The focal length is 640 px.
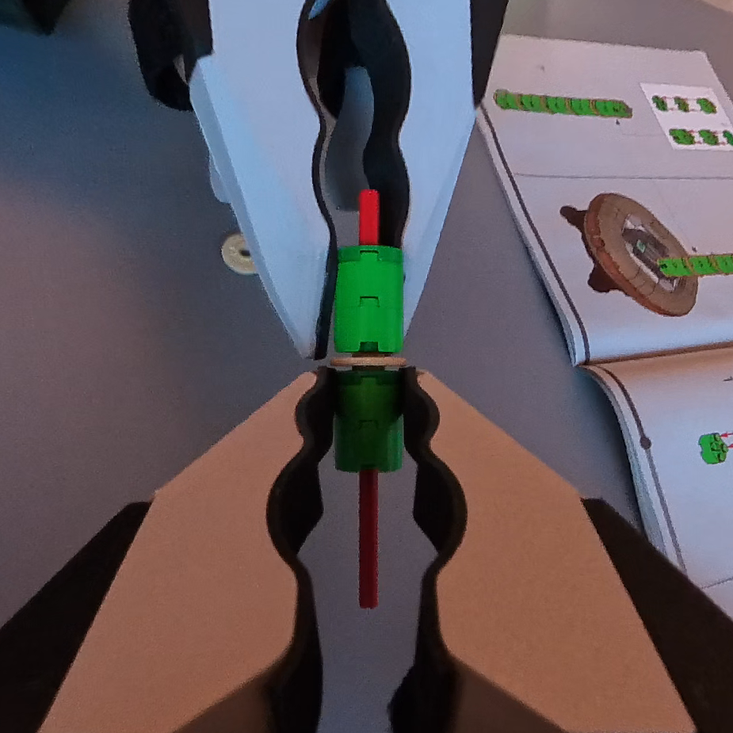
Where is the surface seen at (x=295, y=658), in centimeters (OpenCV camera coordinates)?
(-0.8, 3.4, 6.9)

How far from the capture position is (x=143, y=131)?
26.3 cm

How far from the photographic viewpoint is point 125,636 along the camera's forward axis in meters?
0.072

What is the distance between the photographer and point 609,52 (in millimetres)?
378

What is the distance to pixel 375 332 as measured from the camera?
0.139 meters

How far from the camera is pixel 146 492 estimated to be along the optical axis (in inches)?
7.60

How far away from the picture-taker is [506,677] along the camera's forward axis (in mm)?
66

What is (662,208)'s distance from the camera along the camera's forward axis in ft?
1.062

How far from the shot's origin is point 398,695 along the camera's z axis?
0.181 m

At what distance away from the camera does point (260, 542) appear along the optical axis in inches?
3.38
